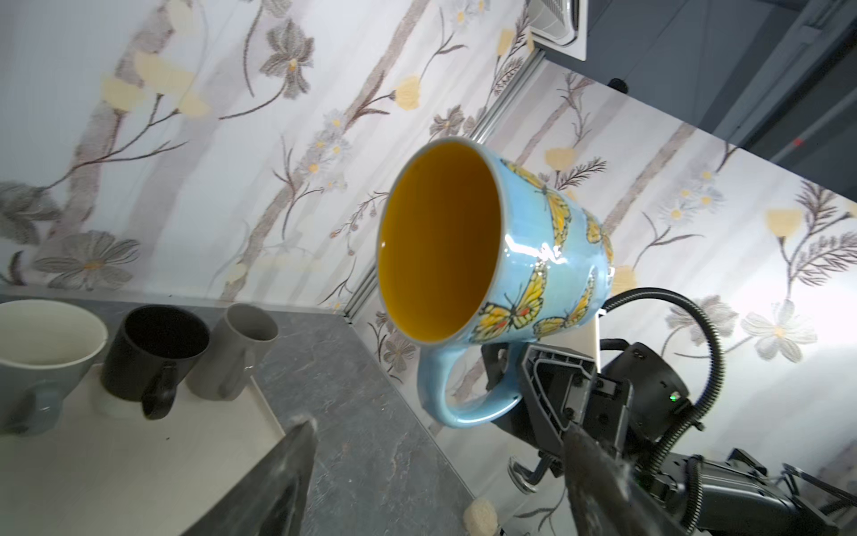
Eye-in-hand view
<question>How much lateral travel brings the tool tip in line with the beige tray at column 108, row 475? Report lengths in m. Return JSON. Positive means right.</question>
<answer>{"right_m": -0.331}</answer>
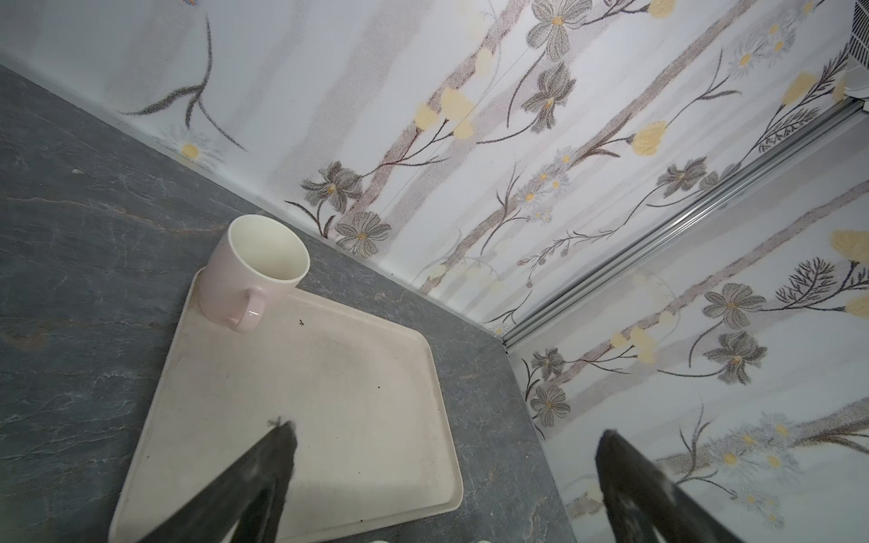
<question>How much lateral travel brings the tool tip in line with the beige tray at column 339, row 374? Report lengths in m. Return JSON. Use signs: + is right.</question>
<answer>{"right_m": -0.135}</answer>
